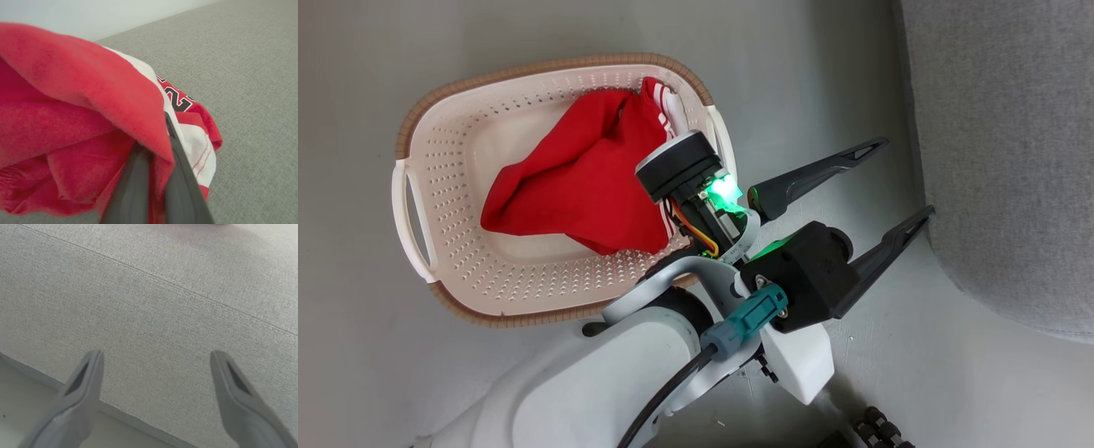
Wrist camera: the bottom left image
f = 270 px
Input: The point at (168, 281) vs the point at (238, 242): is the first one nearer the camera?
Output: Yes.
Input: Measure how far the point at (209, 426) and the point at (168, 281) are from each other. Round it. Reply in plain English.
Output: Estimated: 20 cm.
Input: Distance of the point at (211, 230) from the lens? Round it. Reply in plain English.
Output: Around 37 cm.
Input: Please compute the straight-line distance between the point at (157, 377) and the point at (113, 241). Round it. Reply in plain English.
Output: The distance is about 18 cm.
